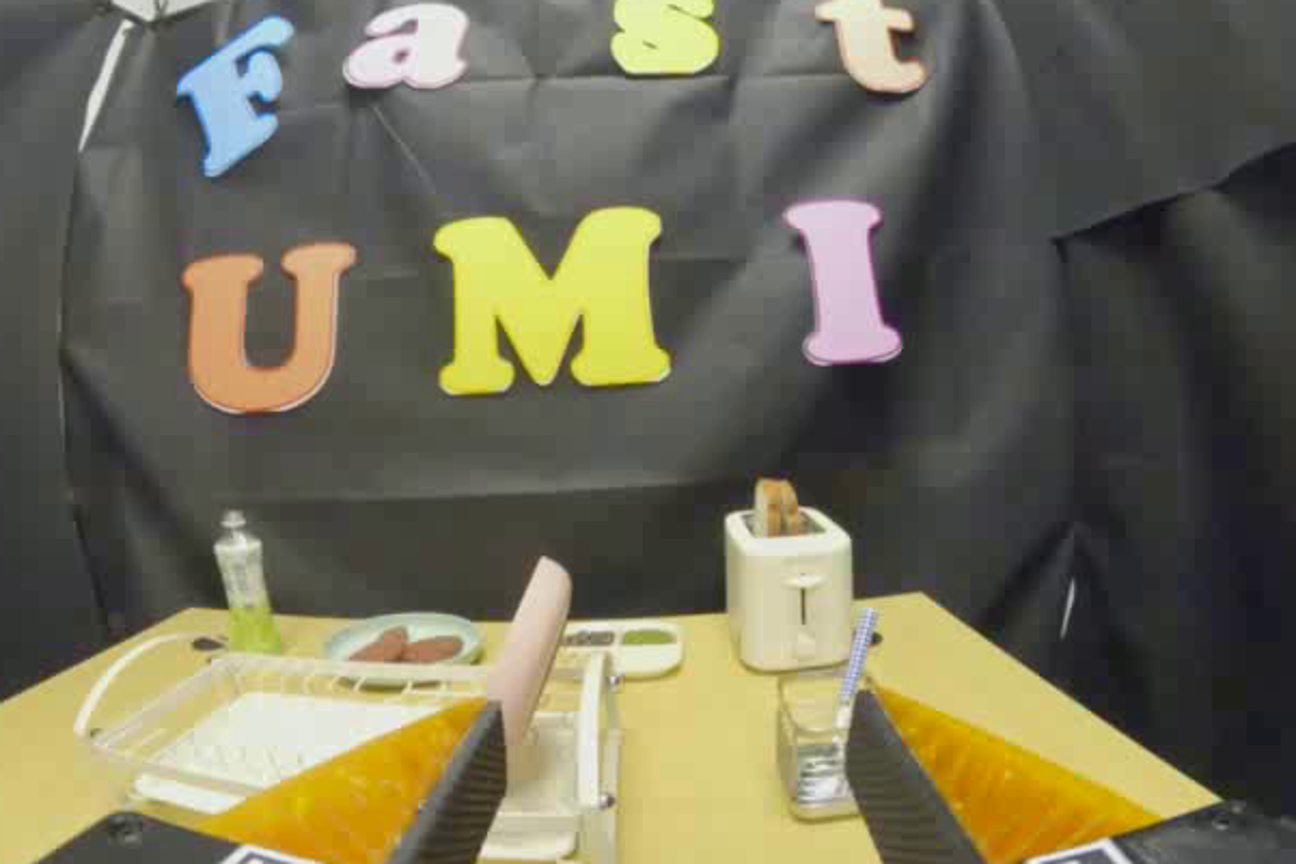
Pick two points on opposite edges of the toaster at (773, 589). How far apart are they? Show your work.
Actual size ≈ 13.6 cm
Edges: (728, 592), (853, 585)
Apparent size = √((853 - 728)² + (592 - 585)²) = 125 px
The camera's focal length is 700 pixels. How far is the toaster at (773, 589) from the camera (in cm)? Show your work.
Distance from the camera = focal length · actual size / apparent size = 700 · 13.6 / 125 = 76.2 cm
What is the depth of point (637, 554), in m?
1.06
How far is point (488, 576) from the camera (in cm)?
104.5
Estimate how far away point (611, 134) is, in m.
1.04
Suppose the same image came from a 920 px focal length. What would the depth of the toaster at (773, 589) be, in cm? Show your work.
Distance from the camera = focal length · actual size / apparent size = 920 · 13.6 / 125 = 100.1 cm
